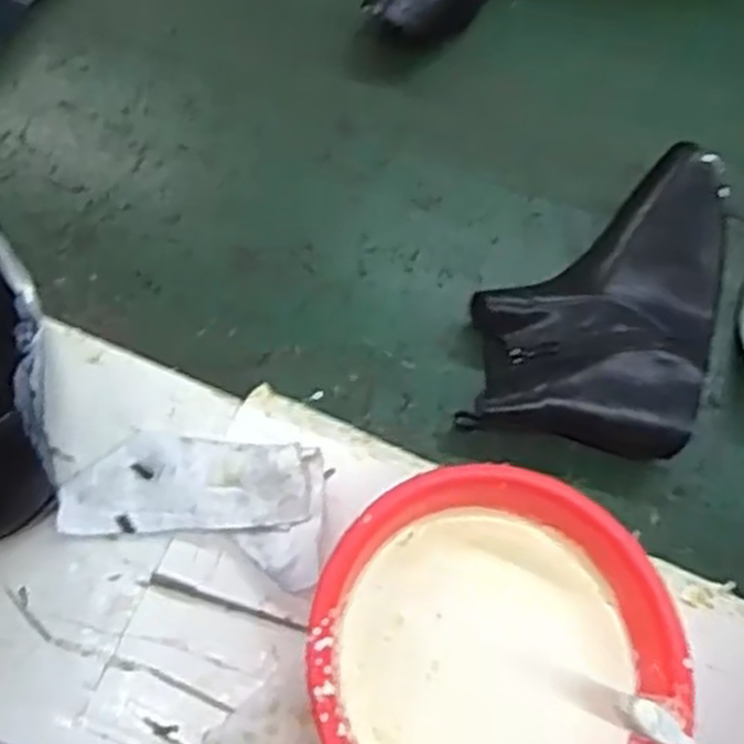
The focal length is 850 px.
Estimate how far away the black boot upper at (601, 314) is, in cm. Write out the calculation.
Endpoints: (674, 143), (672, 456)
Actual size ~ 23.4 cm
Size in pixels = sqrt((674 - 672)**2 + (456 - 143)**2) = 313 px
Distance from the camera = focal length * actual size / size in pixels = 850 * 23.4 / 313 = 63.5 cm
